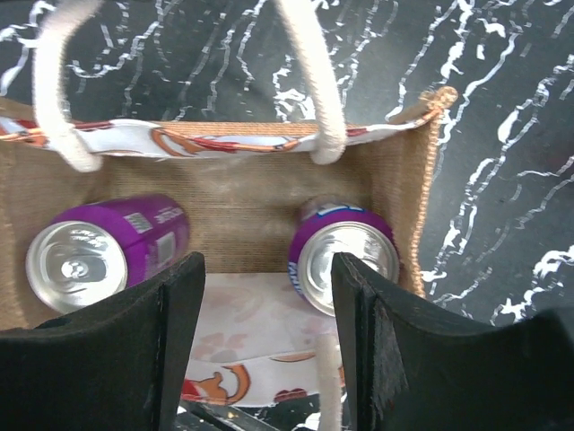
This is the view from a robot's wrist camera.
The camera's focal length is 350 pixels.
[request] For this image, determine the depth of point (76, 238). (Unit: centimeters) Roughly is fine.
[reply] about 19 cm
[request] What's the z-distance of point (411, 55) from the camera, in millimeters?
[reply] about 280 mm
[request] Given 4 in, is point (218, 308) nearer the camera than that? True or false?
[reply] false
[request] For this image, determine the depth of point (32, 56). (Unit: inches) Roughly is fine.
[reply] about 11 in
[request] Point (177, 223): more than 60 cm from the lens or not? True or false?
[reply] false
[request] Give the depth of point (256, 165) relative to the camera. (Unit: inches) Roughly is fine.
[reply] about 11 in
